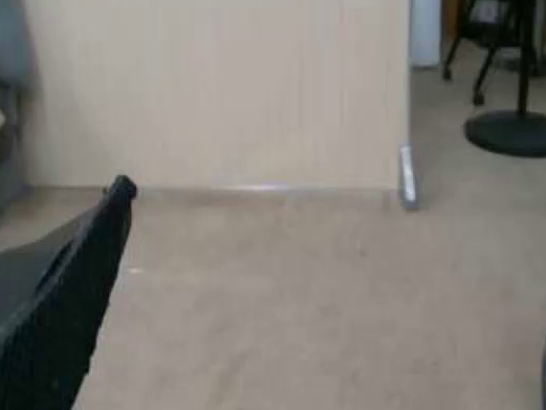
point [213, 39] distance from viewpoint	146.0 cm
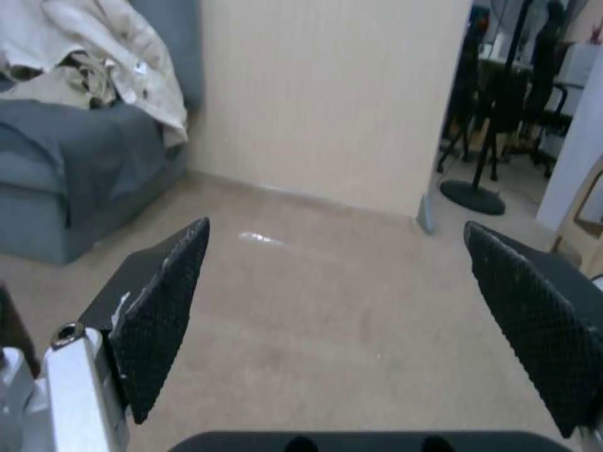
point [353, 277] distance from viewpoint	105.3 cm
